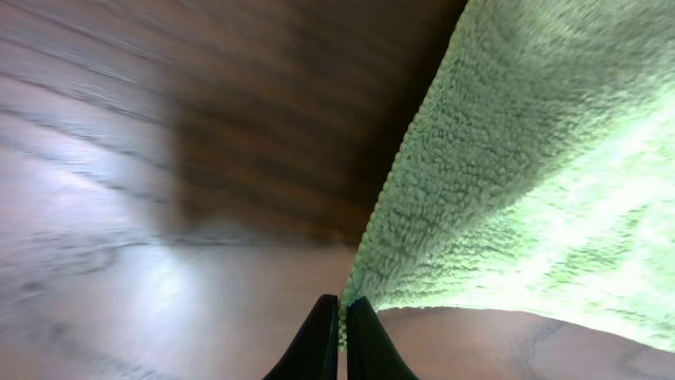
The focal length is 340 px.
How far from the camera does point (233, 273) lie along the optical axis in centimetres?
10.8

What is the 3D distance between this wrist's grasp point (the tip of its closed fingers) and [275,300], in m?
0.030

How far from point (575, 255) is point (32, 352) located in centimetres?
19.9

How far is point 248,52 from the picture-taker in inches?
3.40

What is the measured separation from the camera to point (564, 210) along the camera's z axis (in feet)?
0.445

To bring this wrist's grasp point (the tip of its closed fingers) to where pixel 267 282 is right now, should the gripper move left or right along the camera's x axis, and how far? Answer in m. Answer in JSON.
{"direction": "left", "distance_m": 0.023}

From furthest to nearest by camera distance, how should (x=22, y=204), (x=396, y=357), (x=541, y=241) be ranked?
1. (x=541, y=241)
2. (x=22, y=204)
3. (x=396, y=357)

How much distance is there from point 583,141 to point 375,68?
0.085 metres

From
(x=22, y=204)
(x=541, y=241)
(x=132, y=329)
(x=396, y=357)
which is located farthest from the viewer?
(x=541, y=241)

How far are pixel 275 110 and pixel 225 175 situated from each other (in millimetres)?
23

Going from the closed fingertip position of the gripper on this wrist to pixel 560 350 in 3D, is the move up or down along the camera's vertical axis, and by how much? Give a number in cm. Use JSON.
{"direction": "down", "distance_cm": 5.3}

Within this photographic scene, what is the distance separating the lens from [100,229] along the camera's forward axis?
0.091m

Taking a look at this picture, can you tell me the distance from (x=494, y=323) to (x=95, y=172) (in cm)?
16.5

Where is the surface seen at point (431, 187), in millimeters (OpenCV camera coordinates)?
(30, -1, 113)

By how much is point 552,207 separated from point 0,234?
0.175 meters

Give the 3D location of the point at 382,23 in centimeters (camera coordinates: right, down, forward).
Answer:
(1.2, -4.6, 9.3)

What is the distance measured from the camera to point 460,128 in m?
0.109

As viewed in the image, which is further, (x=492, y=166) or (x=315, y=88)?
(x=492, y=166)

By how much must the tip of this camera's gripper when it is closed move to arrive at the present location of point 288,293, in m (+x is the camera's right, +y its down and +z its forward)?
(-0.017, 0.001, 0.022)

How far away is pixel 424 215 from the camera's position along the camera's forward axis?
0.378 feet

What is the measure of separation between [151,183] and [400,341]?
11.2 cm

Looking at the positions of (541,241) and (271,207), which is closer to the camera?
(271,207)

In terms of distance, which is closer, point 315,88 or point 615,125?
point 315,88

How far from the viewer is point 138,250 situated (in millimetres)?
96

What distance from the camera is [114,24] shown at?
0.250ft

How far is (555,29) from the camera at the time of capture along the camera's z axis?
10.5 cm

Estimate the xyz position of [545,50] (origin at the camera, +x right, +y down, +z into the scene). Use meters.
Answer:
(0.065, -0.044, 0.107)
